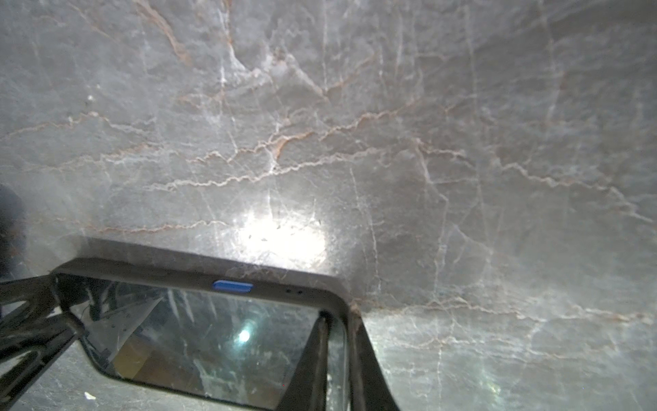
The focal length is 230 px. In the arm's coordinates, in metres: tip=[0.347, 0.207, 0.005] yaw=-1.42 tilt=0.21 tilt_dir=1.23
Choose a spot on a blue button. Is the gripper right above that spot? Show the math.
Blue button: pixel (233, 286)
Where the gripper would land: (336, 322)
Offset right in the image ≈ -0.047 m
Offset up in the image ≈ 0.008 m
Image right, in the arm's axes = (cos(yaw), sin(yaw)) = (cos(-1.42), sin(-1.42)) = (0.150, -0.989)
Image up, in the arm's axes = (-sin(yaw), cos(yaw)) = (0.989, 0.150)
Move = offset right × image right + offset up × image up = -0.047 × (0.150, -0.989) + 0.008 × (0.989, 0.150) = (0.001, 0.048) m
New position = tip + move = (0.347, 0.207) + (0.001, 0.048) = (0.348, 0.255) m
Length of the move = √(0.001² + 0.048²) = 0.048 m
Lined up (within 0.02 m)? 0.048 ≥ 0.02, so no
